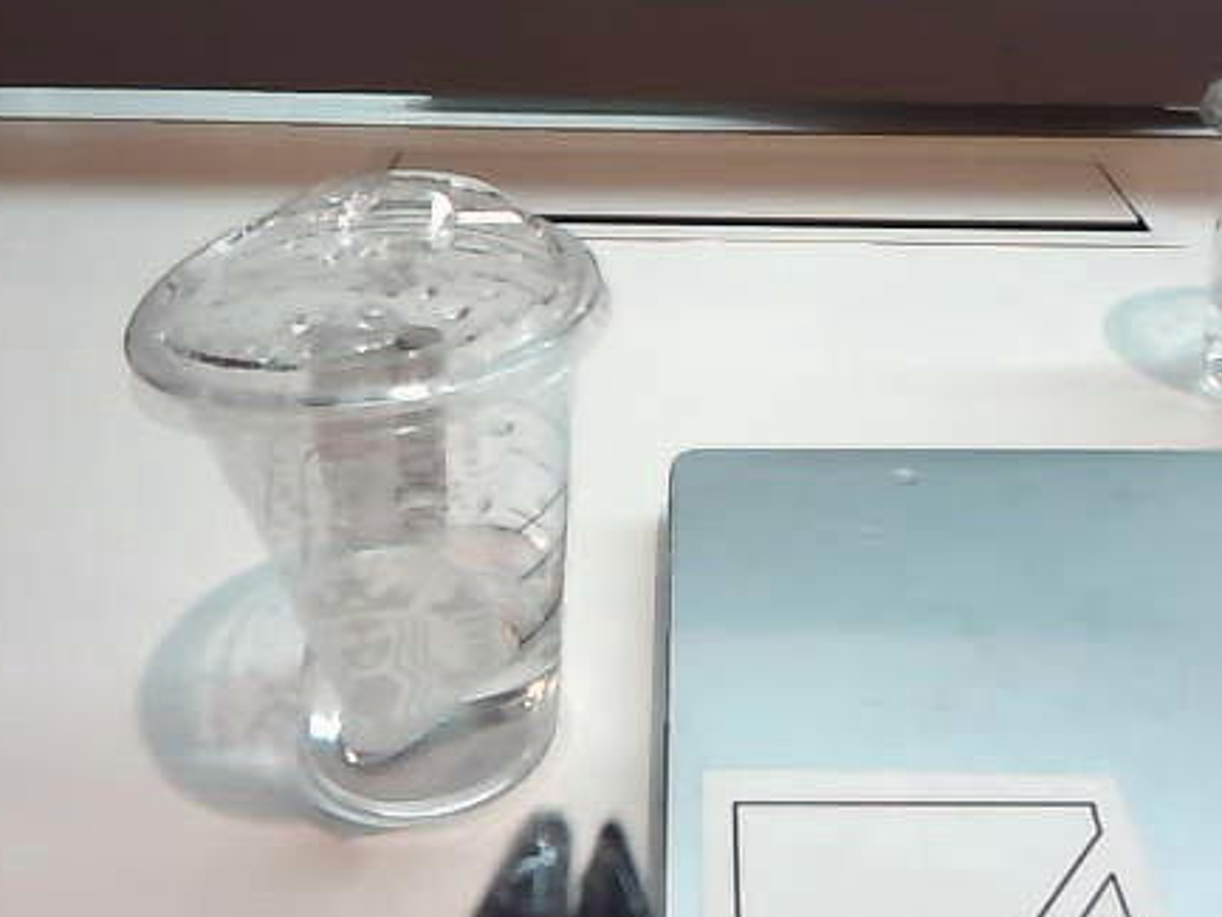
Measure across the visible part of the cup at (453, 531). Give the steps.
Physical size ≈ 14.4 cm
Edges: (313, 193), (544, 751)
Size in pixels = √((544 − 313)² + (751 − 193)²) = 604 px
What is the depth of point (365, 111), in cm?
71.7
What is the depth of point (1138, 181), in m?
0.67
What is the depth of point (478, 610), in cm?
27.1
